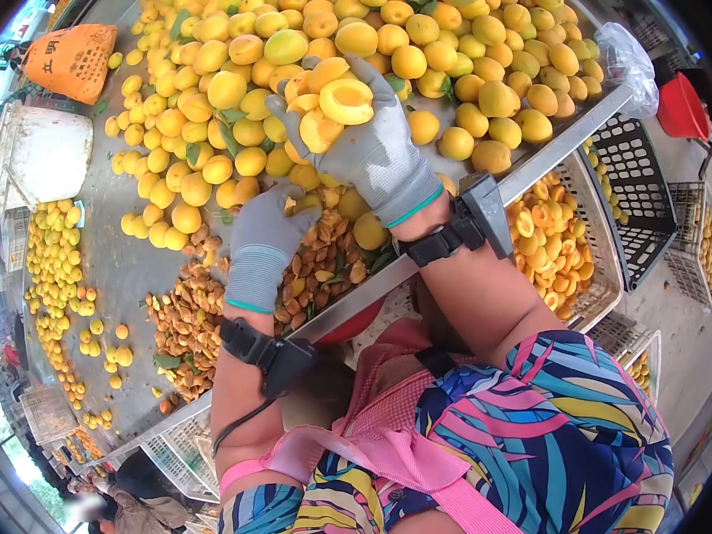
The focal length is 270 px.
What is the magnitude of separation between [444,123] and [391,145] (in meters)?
0.205

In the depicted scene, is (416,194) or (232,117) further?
(232,117)

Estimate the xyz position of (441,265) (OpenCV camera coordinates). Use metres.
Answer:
(0.074, -0.001, 0.232)

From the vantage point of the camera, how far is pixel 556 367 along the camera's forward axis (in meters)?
0.165

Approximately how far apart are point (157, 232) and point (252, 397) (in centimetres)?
31.9

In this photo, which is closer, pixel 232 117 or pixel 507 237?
pixel 507 237

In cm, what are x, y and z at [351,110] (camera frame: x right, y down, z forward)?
(-0.2, -12.4, 19.1)

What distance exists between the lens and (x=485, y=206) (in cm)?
18.9

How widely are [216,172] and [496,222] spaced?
0.352 meters

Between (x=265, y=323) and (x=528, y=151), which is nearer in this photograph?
(x=265, y=323)

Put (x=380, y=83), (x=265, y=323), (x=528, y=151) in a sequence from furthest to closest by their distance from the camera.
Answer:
(x=528, y=151) > (x=265, y=323) > (x=380, y=83)

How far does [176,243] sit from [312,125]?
317mm

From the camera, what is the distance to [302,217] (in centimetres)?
30.0

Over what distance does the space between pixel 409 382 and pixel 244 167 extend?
36.6 cm

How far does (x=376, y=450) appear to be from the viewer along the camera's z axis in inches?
8.73

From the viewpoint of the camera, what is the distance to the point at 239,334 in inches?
9.39

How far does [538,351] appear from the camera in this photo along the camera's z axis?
194mm

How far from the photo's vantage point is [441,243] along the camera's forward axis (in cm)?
22.1

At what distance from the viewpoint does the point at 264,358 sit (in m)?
0.251

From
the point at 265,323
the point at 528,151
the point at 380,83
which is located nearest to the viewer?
the point at 380,83

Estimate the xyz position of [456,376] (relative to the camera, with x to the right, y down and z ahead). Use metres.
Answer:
(0.106, 0.112, 0.255)

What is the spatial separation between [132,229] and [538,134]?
2.175 feet

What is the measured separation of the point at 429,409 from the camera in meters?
0.240
